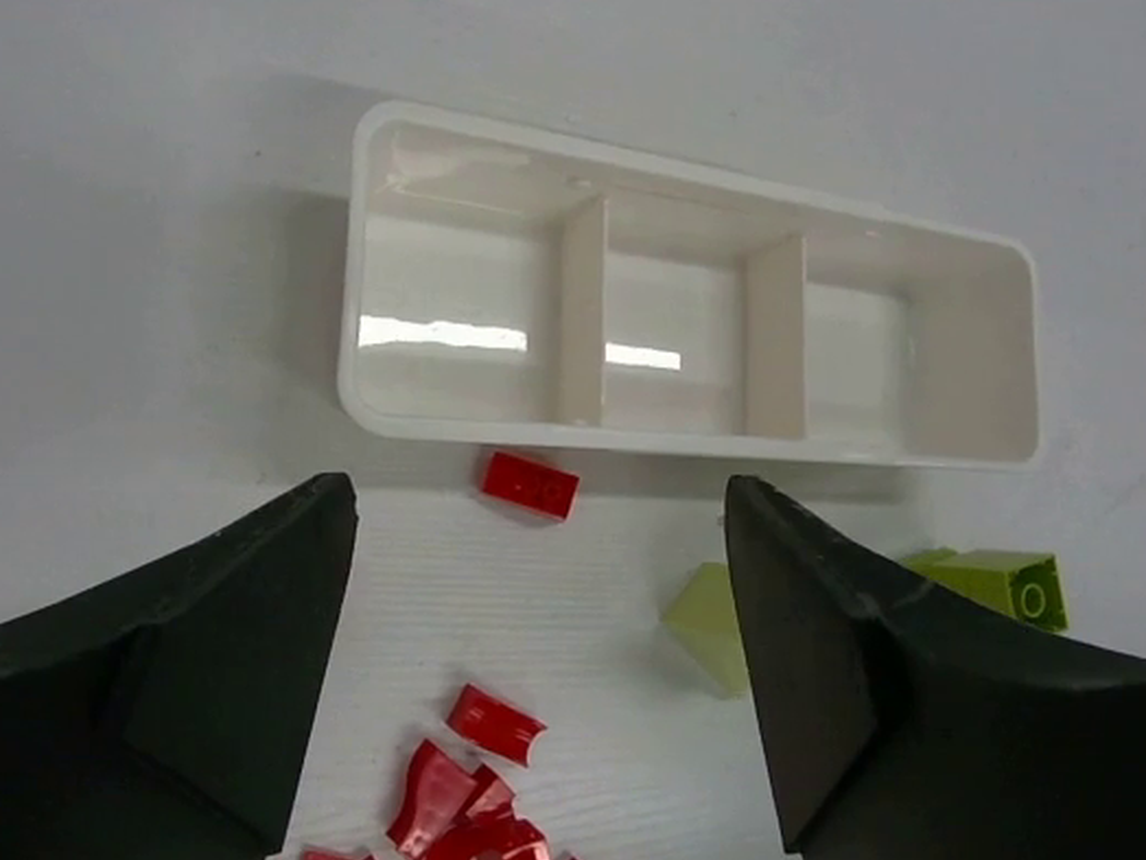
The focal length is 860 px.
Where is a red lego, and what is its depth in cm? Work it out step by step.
Pixel: (519, 480)
Opposite edges: (486, 469), (571, 498)
Apparent size = √((571 − 486)² + (498 − 469)²) = 90 px
Real size ≈ 3.2 cm
Distance from the camera = focal length × real size ÷ apparent size = 860 × 3.2 ÷ 90 = 30.6 cm
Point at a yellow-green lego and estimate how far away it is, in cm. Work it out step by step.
Pixel: (1009, 583)
Opposite edges: (931, 549), (1063, 597)
Apparent size = √((1063 − 931)² + (597 − 549)²) = 140 px
Real size ≈ 5.9 cm
Distance from the camera = focal length × real size ÷ apparent size = 860 × 5.9 ÷ 140 = 36.2 cm
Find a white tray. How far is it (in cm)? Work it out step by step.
Pixel: (558, 289)
Opposite edges: (685, 454), (704, 168)
Apparent size = √((704 − 685)² + (454 − 168)²) = 287 px
Real size ≈ 9.8 cm
Distance from the camera = focal length × real size ÷ apparent size = 860 × 9.8 ÷ 287 = 29.4 cm
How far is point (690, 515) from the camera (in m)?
0.34
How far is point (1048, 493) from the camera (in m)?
0.44
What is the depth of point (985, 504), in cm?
41.7
